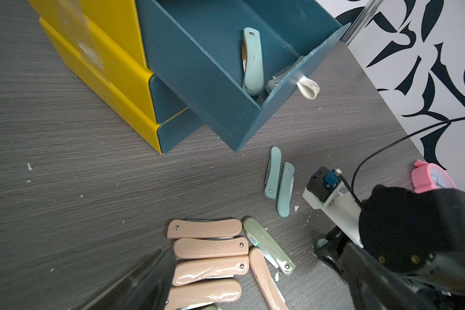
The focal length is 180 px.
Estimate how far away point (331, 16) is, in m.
0.208
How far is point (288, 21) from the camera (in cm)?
23.4
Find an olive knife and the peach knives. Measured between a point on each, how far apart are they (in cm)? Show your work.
Olive knife: pixel (268, 244), depth ≈ 27.0 cm
Peach knives: pixel (206, 227), depth ≈ 25.0 cm
Difference across the image ≈ 9.3 cm
Depth difference = 27.0 − 25.0 = 2.0 cm
Distance = √(difference across the image² + depth difference²) = √(9.3² + 2.0²) = 9.5 cm
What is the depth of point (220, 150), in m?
0.320
